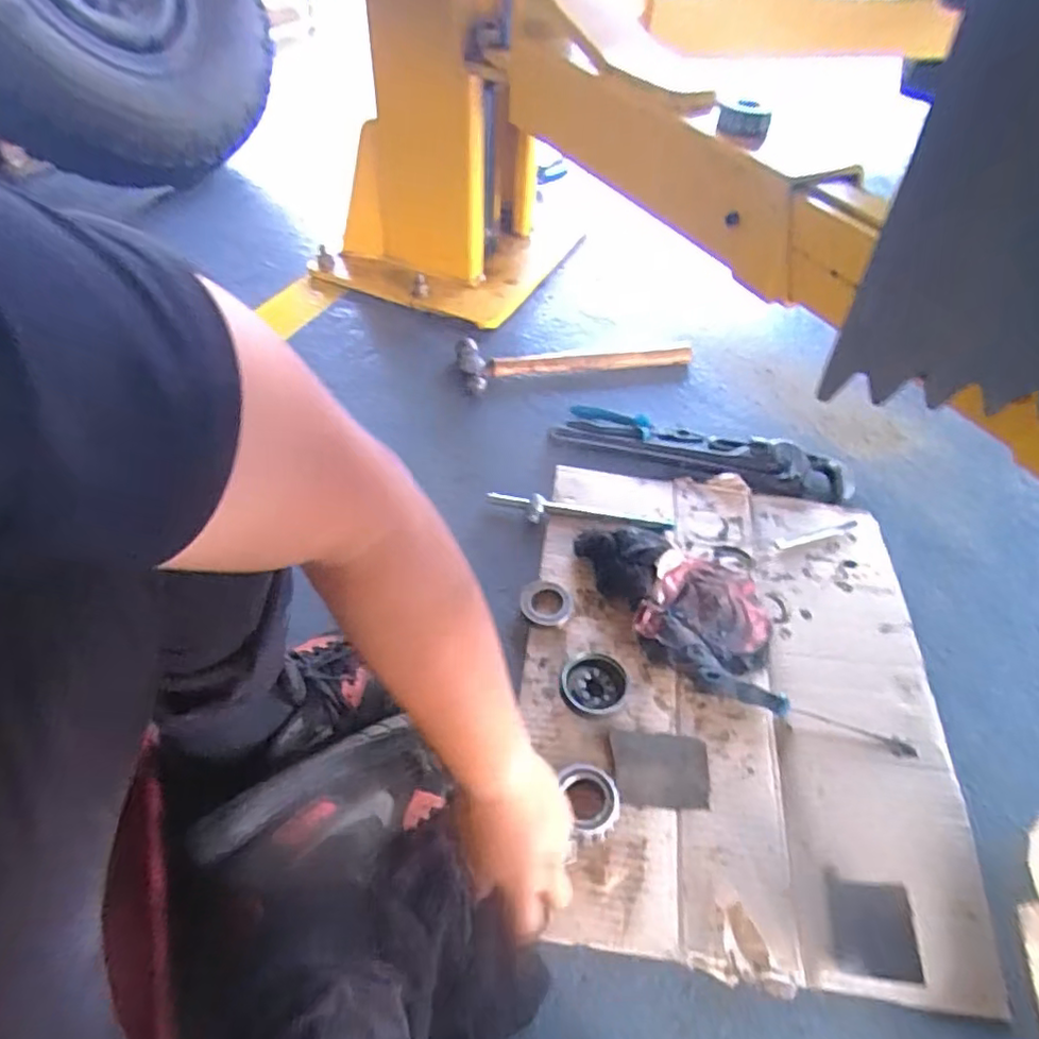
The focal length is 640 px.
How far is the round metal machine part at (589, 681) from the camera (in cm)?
67.5
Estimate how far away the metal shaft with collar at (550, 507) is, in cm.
85.3
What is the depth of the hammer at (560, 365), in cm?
106.8
